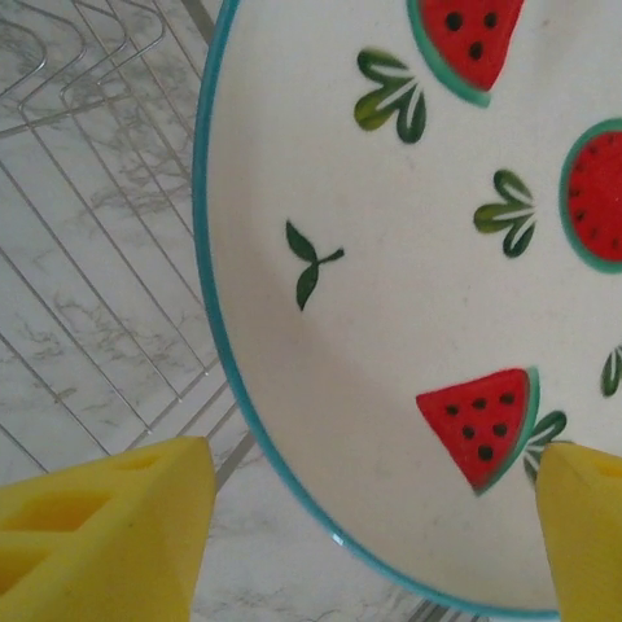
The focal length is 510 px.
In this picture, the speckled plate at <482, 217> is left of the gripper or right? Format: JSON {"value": "right"}
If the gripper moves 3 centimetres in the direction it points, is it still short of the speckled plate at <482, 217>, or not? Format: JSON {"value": true}
